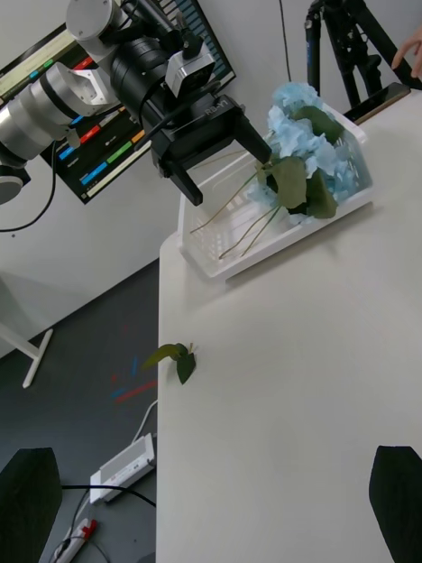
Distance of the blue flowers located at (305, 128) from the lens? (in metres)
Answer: That's 0.617 metres.
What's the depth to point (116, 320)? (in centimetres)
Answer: It's 258.1 centimetres away.
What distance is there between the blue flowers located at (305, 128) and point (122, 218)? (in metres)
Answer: ~2.174 metres
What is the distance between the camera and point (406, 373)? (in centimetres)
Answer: 38.9 centimetres from the camera.
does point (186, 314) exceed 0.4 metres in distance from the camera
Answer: yes
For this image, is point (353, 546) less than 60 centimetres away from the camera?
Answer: yes
